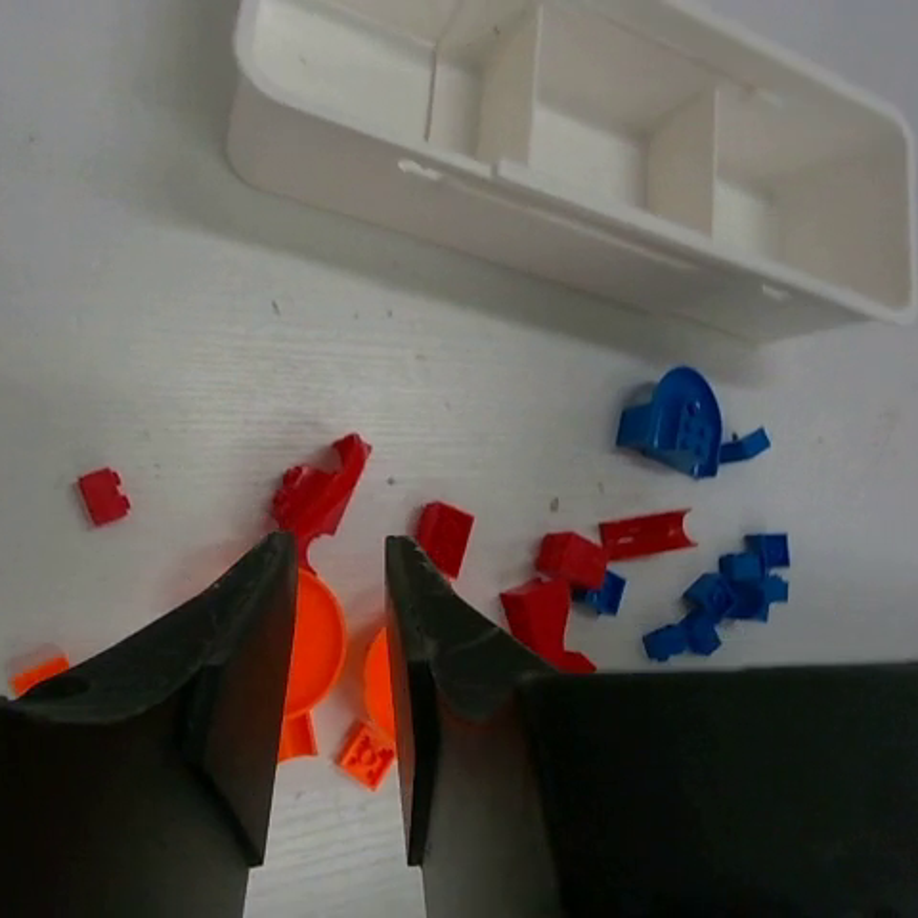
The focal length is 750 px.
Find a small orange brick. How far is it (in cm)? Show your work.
Pixel: (368, 754)
Edges: (352, 775), (380, 736)
Span in the image = √((380 − 352)² + (775 − 736)²) = 48 px
Physical span ≈ 1.5 cm
Distance = focal length × physical span ÷ span in the image = 750 × 1.5 ÷ 48 = 23.4 cm
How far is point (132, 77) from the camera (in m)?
0.25
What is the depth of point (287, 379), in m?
0.26
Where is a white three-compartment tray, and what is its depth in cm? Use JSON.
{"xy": [628, 152], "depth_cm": 32.9}
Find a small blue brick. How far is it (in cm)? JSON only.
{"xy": [771, 546], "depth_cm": 32.8}
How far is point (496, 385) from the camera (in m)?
0.29
